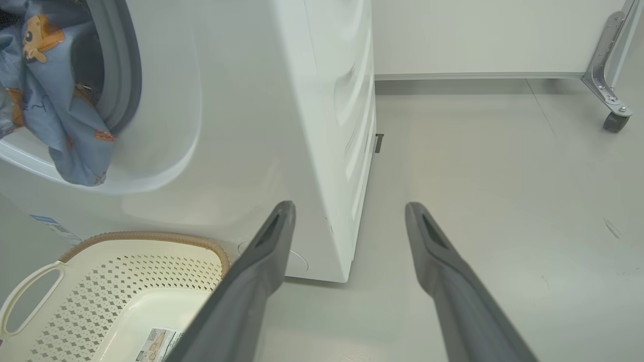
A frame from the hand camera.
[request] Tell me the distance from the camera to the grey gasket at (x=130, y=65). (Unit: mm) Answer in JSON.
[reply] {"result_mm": 273}
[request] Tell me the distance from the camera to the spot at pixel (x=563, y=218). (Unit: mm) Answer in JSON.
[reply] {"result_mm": 509}
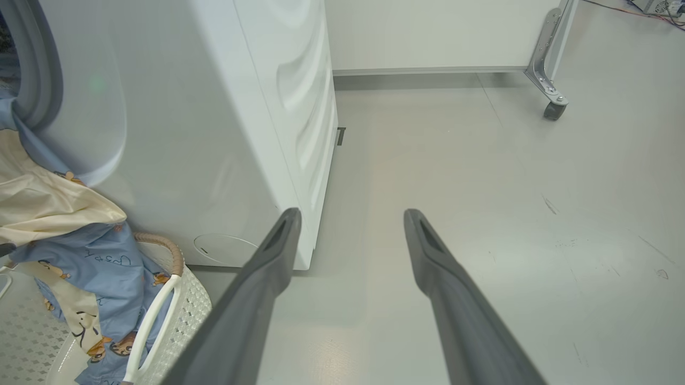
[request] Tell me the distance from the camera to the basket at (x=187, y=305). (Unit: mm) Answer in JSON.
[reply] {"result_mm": 358}
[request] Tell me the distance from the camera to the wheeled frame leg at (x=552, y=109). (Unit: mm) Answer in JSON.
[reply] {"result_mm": 737}
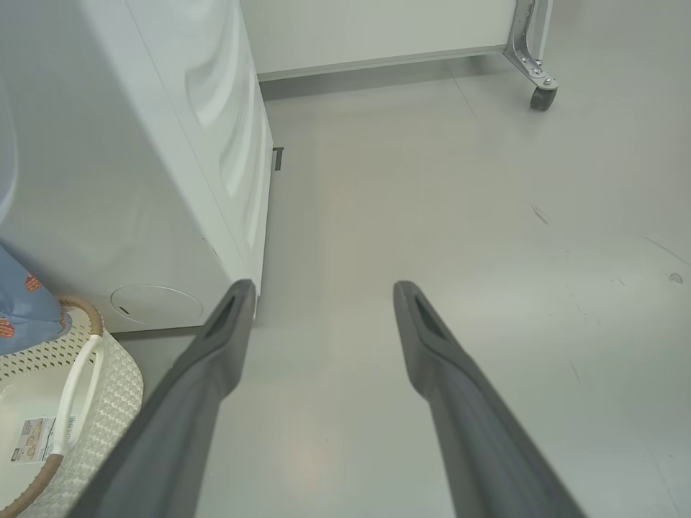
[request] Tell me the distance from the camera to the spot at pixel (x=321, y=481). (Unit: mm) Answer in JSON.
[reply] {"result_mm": 370}
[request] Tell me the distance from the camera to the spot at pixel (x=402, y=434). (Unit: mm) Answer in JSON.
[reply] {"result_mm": 402}
